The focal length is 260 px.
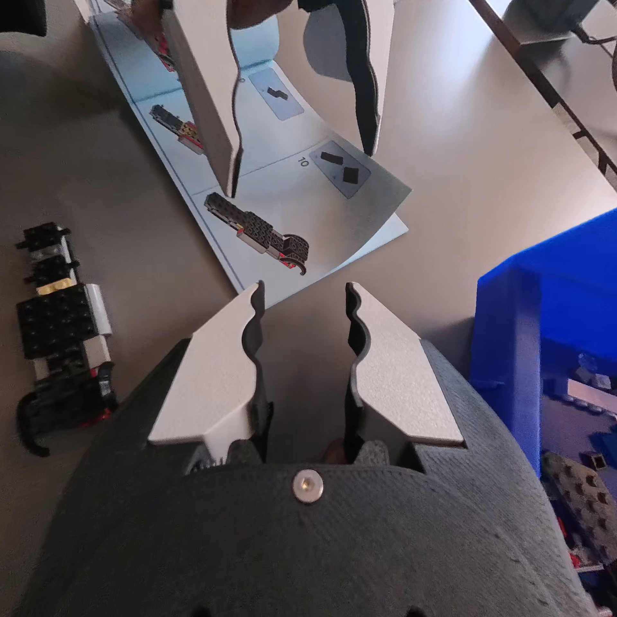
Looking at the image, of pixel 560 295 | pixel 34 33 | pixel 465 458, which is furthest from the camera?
pixel 34 33

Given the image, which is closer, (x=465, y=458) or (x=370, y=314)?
(x=465, y=458)

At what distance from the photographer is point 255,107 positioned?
0.690ft

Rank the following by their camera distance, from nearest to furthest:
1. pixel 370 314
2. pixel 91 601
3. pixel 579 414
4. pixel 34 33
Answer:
pixel 91 601 < pixel 370 314 < pixel 579 414 < pixel 34 33

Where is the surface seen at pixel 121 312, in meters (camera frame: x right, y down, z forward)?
(-0.111, 0.002, 0.153)

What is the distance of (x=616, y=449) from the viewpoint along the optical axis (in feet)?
0.467

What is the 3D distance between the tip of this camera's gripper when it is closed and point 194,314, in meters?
0.070

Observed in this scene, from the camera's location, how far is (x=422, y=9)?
27.2 centimetres

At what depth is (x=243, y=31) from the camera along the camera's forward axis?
19.6cm

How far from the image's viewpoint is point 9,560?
0.116 meters

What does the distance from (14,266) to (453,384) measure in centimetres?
24.0

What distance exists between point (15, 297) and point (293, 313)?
0.162 m

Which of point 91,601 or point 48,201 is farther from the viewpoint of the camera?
point 48,201

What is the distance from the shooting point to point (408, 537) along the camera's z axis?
4.4 cm

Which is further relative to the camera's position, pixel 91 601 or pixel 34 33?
pixel 34 33

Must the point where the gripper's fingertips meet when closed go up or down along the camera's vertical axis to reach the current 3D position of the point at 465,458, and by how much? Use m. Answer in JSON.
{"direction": "down", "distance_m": 0.049}

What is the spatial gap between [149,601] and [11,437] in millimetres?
158

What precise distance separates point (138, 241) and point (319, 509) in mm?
184

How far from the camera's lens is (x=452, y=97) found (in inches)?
9.22

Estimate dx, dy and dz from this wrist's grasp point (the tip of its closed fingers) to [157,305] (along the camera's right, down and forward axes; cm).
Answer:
(-9.0, 1.3, 0.3)

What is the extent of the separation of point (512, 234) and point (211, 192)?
222 millimetres

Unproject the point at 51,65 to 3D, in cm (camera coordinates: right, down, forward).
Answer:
(-20.7, -19.5, 20.8)

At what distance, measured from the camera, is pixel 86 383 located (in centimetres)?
12.2

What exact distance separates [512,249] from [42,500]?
313 millimetres

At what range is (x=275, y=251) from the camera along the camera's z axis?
0.566 ft

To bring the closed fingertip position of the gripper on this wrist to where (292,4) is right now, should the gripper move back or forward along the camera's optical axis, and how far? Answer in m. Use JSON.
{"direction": "forward", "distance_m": 0.103}

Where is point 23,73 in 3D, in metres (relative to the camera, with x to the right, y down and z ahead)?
(-0.224, -0.185, 0.203)
